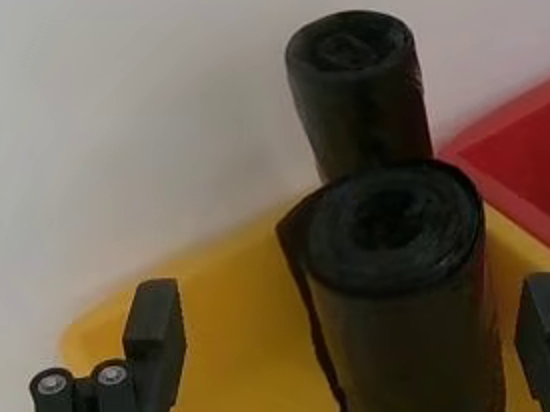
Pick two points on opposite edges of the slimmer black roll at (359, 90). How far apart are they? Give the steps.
True size: about 4.3 cm
Edges: (294, 107), (420, 76)
Apparent size = sqrt((420 - 294)^2 + (107 - 76)^2) = 130 px
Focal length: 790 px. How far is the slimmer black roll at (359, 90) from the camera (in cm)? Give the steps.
Depth = focal length * true size / apparent size = 790 * 4.3 / 130 = 26.1 cm
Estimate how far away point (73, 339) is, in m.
0.332
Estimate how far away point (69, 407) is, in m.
0.146
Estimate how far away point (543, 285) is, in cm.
17.3
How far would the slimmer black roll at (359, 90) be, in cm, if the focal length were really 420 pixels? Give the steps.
Depth = focal length * true size / apparent size = 420 * 4.3 / 130 = 13.9 cm
